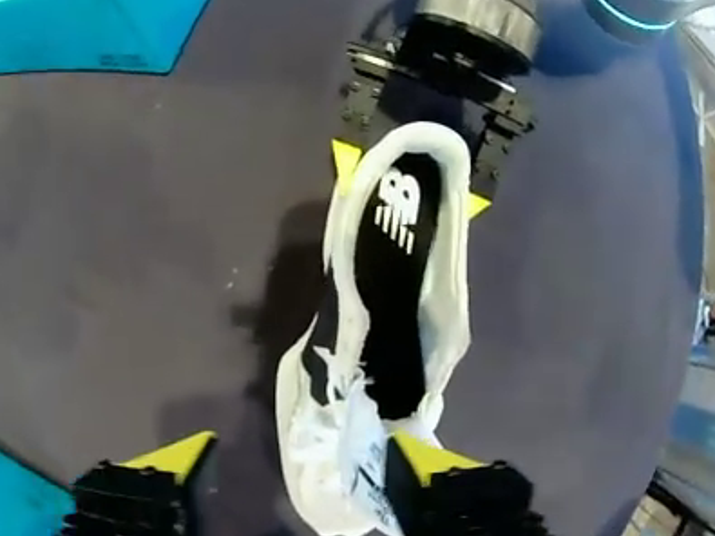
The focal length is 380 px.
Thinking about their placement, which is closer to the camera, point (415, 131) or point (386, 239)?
point (415, 131)

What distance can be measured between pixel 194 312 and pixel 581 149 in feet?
1.284

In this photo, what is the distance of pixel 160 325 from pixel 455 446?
0.265 m

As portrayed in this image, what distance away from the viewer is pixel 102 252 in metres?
0.269

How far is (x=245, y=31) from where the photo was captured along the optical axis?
0.294 metres

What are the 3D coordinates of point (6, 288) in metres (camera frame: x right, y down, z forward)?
(-0.333, 0.014, 0.252)

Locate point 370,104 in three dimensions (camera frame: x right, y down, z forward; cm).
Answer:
(1.1, -10.7, 23.5)

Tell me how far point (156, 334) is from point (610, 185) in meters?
0.452

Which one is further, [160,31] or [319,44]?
[319,44]

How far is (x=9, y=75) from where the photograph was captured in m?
0.261

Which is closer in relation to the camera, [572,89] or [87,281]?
[87,281]

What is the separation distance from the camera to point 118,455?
0.259 meters

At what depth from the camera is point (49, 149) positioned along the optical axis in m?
0.266

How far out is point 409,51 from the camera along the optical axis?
21.6 cm

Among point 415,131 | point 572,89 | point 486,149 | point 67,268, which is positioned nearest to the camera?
point 415,131

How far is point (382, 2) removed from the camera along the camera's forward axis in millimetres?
312

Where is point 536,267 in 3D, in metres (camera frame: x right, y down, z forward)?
(0.159, -0.003, 0.313)

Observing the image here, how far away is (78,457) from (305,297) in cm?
26.4

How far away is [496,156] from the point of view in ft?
0.792

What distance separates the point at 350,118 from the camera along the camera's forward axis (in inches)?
9.35

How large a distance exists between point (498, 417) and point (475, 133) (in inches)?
9.69

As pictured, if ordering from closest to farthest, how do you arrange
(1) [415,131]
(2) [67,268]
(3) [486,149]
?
(1) [415,131] < (3) [486,149] < (2) [67,268]

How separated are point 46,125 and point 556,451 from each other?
597mm
